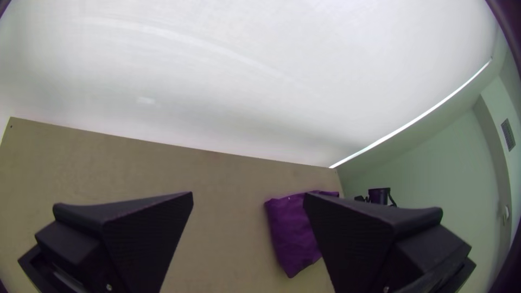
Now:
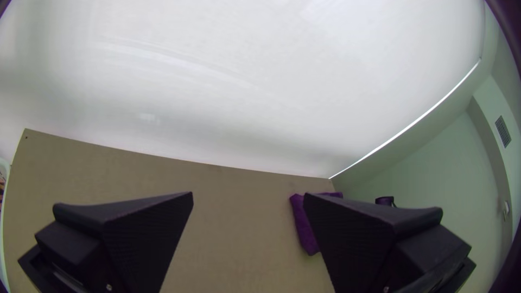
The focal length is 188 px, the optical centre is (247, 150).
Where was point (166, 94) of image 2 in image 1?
[157, 72]
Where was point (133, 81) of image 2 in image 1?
[119, 58]
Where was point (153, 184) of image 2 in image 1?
[143, 173]
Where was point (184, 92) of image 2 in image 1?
[177, 69]
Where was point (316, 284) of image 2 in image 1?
[316, 280]
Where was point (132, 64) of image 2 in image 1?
[118, 39]
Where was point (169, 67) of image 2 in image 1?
[160, 40]
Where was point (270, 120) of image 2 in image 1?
[274, 104]
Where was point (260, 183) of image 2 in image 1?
[260, 171]
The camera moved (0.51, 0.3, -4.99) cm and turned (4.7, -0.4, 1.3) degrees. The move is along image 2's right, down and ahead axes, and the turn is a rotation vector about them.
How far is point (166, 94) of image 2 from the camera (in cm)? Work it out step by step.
Same point in image 1: (157, 72)
Lens distortion: too large to triangulate
Estimated depth: about 35.0 cm
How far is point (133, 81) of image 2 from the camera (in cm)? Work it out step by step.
Same point in image 1: (119, 58)
Lens distortion: too large to triangulate
Estimated depth: about 29.5 cm
